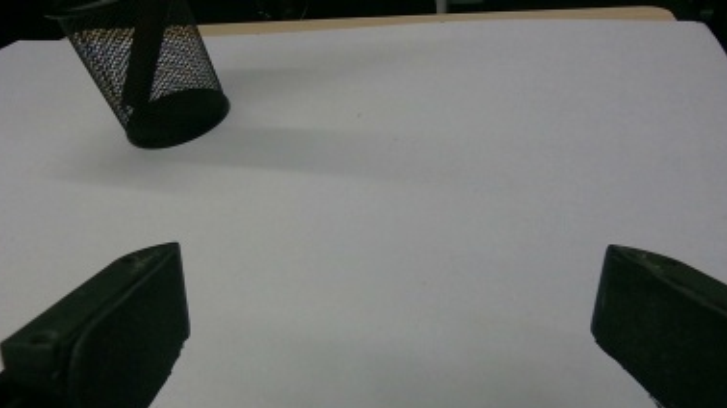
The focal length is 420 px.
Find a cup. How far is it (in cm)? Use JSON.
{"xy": [135, 39], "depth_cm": 25.6}
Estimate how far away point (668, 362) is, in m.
0.072
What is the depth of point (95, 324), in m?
0.059
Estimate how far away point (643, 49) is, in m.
0.298
